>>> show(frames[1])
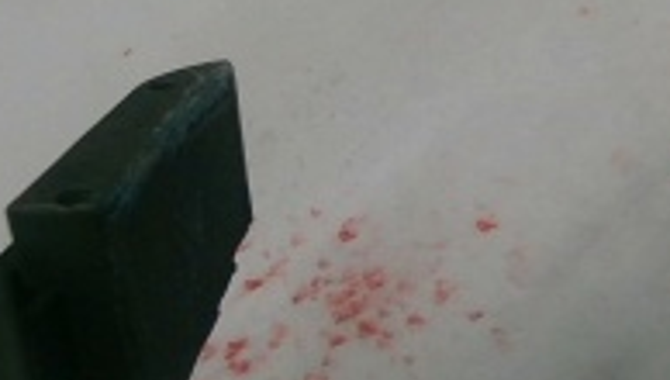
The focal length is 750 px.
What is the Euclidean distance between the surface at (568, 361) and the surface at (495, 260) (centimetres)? 2.7 centimeters
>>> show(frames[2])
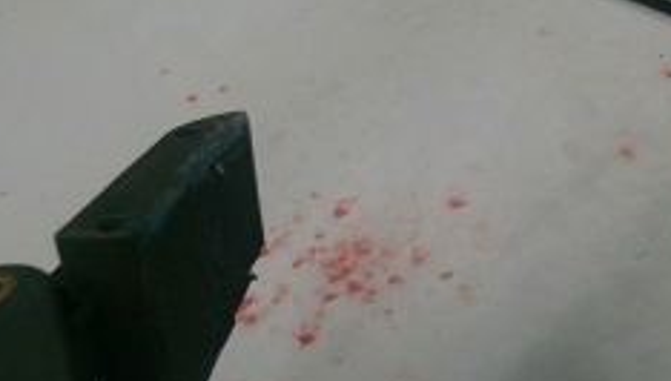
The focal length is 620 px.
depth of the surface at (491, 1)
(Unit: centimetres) 20.1 centimeters
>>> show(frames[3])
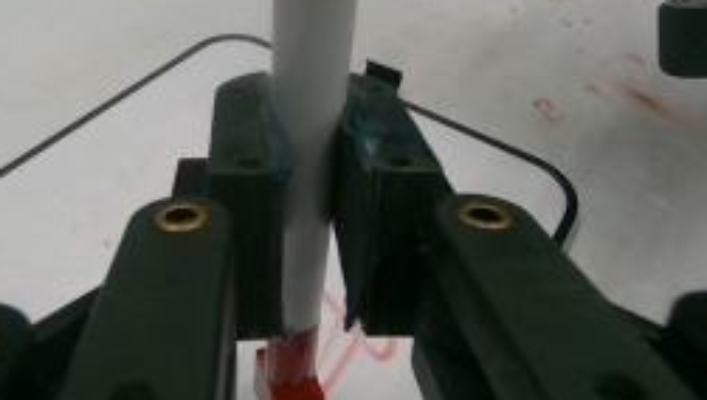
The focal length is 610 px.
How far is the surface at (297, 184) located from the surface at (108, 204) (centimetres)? 11.4 centimeters
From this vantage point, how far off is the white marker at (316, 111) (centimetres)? 9.1 centimeters
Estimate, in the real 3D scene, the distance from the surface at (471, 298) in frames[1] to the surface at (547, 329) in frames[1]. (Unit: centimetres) 1.8 centimeters
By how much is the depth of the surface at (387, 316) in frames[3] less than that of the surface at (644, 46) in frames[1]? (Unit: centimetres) 8.3 centimeters
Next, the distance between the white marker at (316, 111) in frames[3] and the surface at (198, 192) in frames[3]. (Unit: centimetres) 2.1 centimeters
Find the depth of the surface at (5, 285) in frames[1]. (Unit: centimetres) 7.8 centimeters
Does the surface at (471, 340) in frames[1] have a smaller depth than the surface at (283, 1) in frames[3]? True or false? false
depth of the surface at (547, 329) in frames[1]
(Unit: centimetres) 14.6 centimeters
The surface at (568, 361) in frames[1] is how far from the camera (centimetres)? 14.1 centimeters
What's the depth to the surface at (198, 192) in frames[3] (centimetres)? 8.7 centimeters
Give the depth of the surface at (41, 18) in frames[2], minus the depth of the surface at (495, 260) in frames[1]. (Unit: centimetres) 14.6 centimeters
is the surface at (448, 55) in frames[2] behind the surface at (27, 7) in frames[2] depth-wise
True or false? false
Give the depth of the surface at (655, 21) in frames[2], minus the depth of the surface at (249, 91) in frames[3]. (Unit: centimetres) 7.0 centimeters
